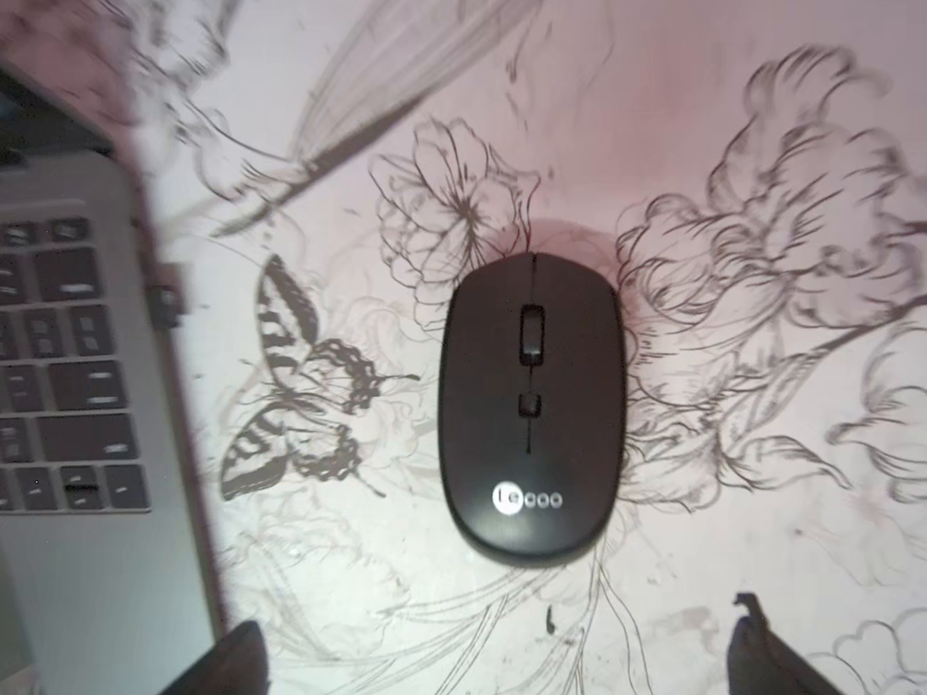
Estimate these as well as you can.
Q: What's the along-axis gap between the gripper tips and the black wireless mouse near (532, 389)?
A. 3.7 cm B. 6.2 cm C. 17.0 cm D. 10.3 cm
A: B
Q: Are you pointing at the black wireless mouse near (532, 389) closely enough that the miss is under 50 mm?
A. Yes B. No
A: A
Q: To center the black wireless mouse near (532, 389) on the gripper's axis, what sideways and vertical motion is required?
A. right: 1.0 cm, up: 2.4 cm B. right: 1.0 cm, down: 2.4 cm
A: A
